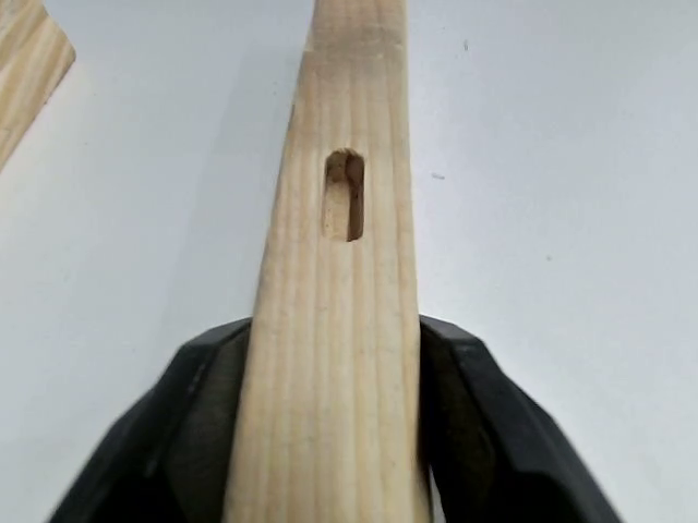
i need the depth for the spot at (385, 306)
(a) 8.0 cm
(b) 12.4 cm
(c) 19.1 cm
(a)
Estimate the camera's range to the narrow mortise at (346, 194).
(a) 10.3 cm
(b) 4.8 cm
(a)
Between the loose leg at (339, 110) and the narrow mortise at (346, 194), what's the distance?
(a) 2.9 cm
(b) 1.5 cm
(a)
